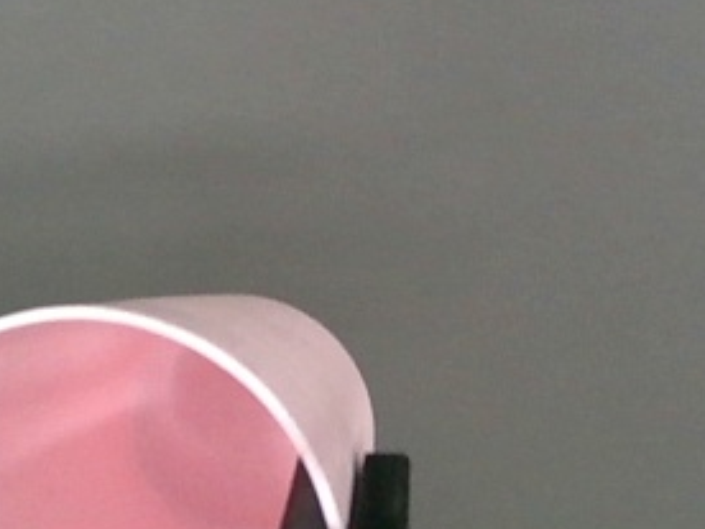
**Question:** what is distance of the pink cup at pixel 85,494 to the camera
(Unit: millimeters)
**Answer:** around 229 millimeters

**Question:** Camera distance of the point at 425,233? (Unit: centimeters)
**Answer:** around 58.2 centimeters

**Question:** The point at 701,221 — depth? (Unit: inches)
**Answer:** around 22.2 inches

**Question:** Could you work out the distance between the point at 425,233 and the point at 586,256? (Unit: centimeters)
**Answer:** around 9.6 centimeters

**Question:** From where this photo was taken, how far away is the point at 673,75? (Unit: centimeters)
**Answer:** around 53.2 centimeters

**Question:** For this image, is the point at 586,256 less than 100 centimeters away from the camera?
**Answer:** yes

